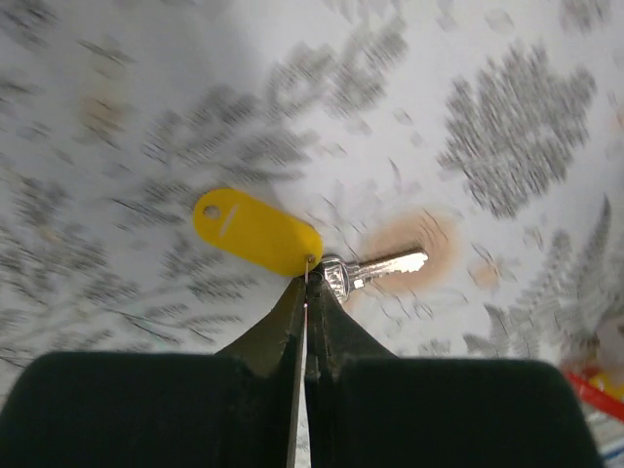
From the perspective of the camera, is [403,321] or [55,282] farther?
[403,321]

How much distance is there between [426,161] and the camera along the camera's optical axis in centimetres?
13.5

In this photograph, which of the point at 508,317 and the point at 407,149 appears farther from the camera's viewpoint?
the point at 508,317

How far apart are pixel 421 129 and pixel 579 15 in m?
0.059

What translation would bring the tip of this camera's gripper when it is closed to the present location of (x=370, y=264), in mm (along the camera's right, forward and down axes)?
(26, 3, -8)

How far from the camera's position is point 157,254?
135mm

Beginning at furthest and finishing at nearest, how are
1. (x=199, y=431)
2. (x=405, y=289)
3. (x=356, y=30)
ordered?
(x=405, y=289) → (x=356, y=30) → (x=199, y=431)

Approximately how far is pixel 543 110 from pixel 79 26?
0.148 m

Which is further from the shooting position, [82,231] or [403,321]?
[403,321]

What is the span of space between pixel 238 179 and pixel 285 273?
4.1cm

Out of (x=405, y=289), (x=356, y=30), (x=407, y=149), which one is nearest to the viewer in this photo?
(x=356, y=30)

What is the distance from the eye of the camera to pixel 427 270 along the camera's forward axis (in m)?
0.160

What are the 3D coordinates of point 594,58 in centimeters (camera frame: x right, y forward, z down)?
(9.5, 12.7, -6.1)

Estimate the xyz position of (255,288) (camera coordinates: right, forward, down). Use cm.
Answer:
(-2.3, 15.0, 1.9)

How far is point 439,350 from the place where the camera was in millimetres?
187

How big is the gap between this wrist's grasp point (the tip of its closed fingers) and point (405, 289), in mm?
45

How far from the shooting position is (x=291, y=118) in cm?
12.0

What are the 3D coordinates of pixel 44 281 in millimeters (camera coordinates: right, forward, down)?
(-96, 133, 15)

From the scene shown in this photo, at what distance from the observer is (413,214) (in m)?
0.145

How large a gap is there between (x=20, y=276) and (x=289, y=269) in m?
0.094

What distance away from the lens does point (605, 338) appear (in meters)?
0.202

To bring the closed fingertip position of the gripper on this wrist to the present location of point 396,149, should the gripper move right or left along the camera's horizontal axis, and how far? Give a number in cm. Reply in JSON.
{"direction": "right", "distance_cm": 3.2}

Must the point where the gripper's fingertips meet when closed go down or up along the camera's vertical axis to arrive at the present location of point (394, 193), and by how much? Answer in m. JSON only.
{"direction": "up", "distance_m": 0.035}

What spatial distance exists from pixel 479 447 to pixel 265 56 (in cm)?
11.0

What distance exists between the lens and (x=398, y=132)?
0.420 ft

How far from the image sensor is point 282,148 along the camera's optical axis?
0.407 feet
